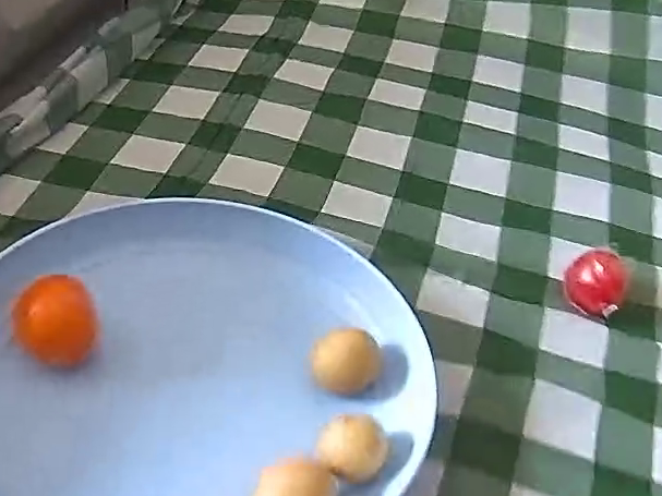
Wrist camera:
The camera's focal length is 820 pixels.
Looking at this photo, what's the depth of the red fruit at [597, 281] (m)? Format: JSON
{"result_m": 0.358}
Tell me the width of the orange fruit at [51, 315] in the real world. Use m. Format: JSON
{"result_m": 0.034}
Looking at this photo, what's the depth of the orange fruit at [51, 315] (m)? Format: JSON
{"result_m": 0.318}
Distance from the orange fruit at [51, 315] to the red fruit at [597, 281] (m)? Format: JSON
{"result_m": 0.250}
